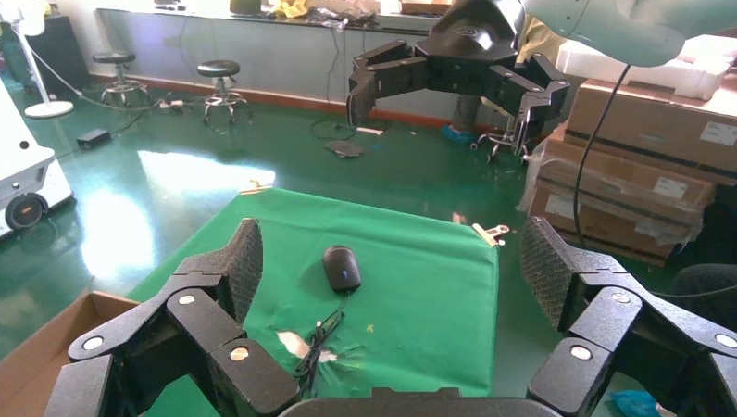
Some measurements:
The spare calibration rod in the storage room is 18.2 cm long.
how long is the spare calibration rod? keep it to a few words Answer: 18.2 cm
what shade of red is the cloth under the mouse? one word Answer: Green
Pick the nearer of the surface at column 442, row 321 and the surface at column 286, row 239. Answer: The surface at column 442, row 321
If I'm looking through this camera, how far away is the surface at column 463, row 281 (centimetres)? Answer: About 75.7 cm
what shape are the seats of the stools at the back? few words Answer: Round, like flat discs.
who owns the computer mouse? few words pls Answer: Can't tell from the photo.
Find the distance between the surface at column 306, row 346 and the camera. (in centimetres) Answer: About 61.5 cm
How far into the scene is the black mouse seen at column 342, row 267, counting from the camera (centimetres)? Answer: About 72.5 cm
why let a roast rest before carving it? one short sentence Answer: Resting helps the meat hold on to its juices when you slice it.
